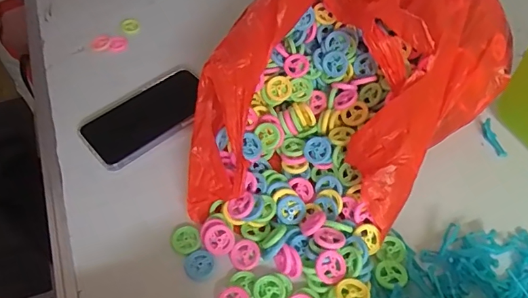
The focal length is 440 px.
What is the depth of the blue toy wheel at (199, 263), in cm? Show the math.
Endpoints: (200, 249), (200, 281)
Real size ≈ 3.2 cm
Size in pixels = 281 - 249 = 32 px
Depth = focal length × real size / size in pixels = 440 × 3.2 / 32 = 44.0 cm
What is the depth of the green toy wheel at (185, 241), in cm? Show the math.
Endpoints: (186, 223), (186, 255)
Real size ≈ 3.2 cm
Size in pixels = 255 - 223 = 32 px
Depth = focal length × real size / size in pixels = 440 × 3.2 / 32 = 44.0 cm
